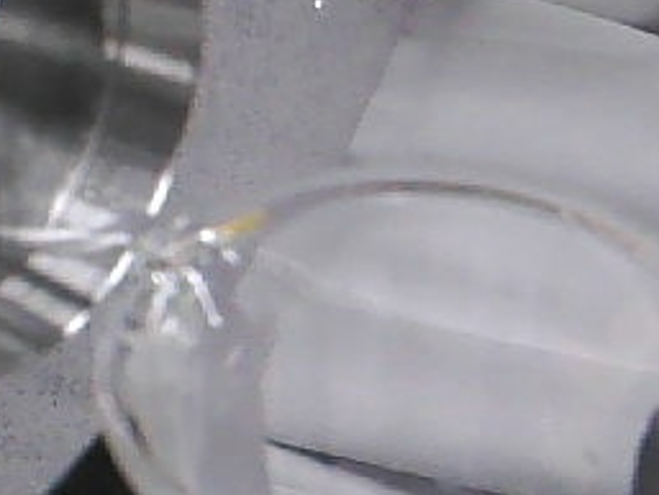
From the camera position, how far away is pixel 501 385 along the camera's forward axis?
0.115 metres

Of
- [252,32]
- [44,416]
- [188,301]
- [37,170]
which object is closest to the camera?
[188,301]

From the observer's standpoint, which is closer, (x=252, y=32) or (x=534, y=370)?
(x=534, y=370)

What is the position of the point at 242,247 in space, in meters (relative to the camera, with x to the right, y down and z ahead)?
(-0.007, 0.000, 0.106)

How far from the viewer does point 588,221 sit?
4.05 inches

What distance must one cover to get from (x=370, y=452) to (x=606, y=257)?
0.035 meters

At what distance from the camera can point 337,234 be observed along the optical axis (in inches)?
4.32

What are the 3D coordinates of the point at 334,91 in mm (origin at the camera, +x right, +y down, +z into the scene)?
(3, -95, 757)

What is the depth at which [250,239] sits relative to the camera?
0.348 feet

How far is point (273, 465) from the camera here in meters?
0.121

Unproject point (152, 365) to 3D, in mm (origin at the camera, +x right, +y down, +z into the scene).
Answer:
(-14, 9, 100)

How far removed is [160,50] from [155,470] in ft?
0.181

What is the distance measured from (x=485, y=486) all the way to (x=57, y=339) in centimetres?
4.5

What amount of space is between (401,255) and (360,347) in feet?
0.035

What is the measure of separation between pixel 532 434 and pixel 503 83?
28.48 inches

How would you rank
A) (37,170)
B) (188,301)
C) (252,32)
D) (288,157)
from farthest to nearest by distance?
(288,157) > (252,32) > (37,170) > (188,301)

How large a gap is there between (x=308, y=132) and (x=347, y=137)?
7.5cm

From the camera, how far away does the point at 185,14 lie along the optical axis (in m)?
0.136

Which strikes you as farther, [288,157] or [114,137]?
[288,157]

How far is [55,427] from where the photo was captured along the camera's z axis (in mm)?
527

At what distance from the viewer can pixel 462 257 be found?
11.0cm

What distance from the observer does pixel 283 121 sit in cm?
68.6

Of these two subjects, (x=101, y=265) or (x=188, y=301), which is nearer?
(x=188, y=301)
